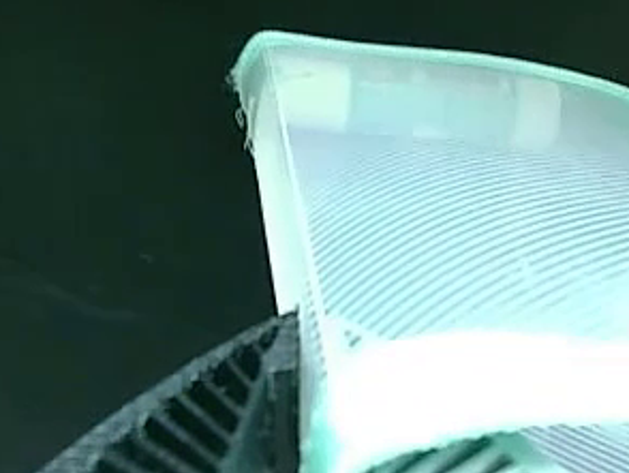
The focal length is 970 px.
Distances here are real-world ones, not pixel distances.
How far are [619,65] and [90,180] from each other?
169 millimetres

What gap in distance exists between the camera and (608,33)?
308 millimetres

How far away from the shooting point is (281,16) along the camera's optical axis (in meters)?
0.289

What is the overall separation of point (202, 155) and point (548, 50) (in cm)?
11.5

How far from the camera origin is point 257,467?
0.117 metres

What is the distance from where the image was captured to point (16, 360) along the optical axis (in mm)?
275

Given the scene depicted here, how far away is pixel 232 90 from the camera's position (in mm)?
287

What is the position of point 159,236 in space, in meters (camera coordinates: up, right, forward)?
(0.000, -0.044, 0.281)

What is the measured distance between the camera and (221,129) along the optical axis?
28.6cm

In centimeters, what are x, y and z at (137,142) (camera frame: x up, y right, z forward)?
(2.7, -5.0, 28.2)

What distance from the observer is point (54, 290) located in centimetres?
27.6

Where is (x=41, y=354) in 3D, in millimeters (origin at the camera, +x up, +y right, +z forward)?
(-32, -75, 276)

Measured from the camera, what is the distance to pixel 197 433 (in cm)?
11.2

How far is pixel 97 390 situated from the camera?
278 millimetres

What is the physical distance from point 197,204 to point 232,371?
0.532 ft
